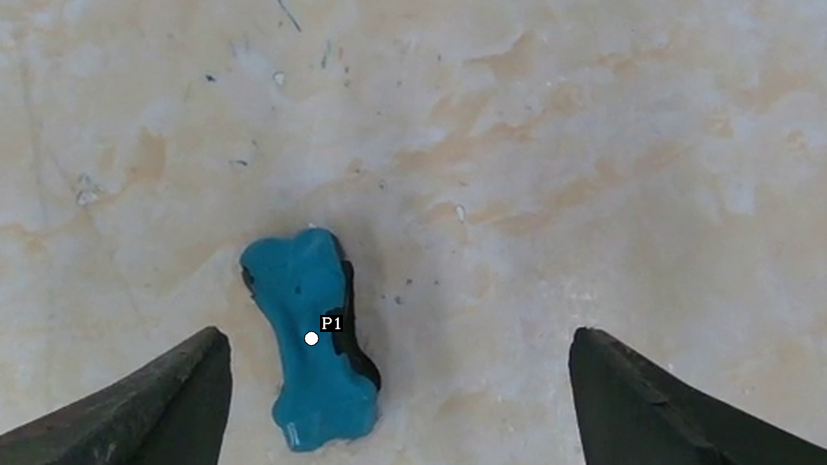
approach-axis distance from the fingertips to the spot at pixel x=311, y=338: 0.052 m
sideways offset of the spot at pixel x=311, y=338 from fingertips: 0.035 m left
